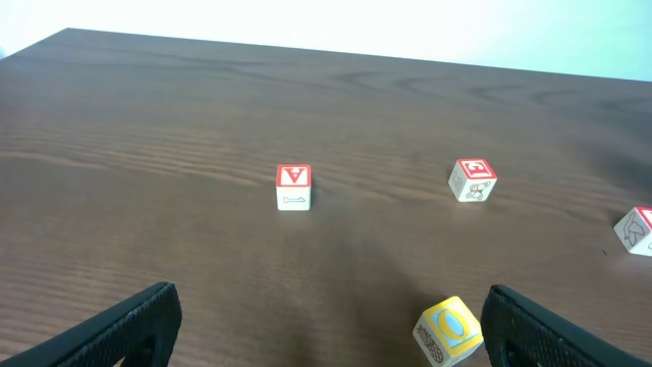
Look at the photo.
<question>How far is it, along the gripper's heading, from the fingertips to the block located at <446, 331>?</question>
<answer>7.1 centimeters</answer>
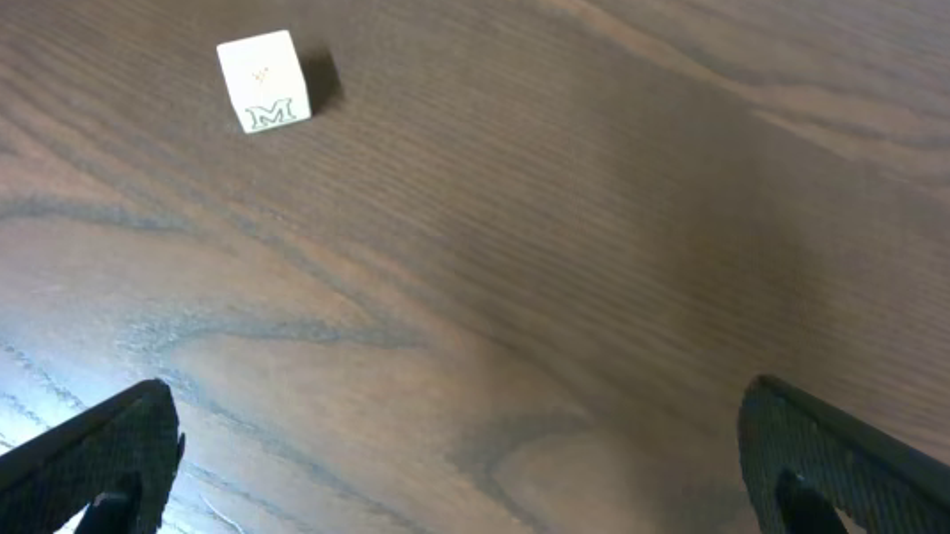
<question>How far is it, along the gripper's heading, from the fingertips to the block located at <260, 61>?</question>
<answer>17.1 centimeters</answer>
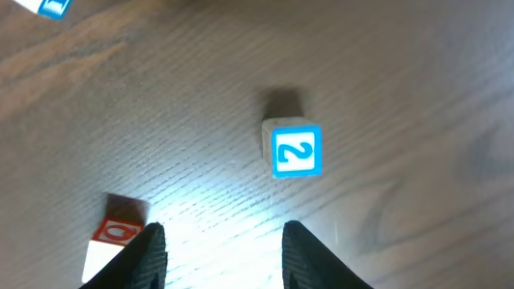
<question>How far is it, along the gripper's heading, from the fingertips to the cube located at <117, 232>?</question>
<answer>8.6 centimeters</answer>
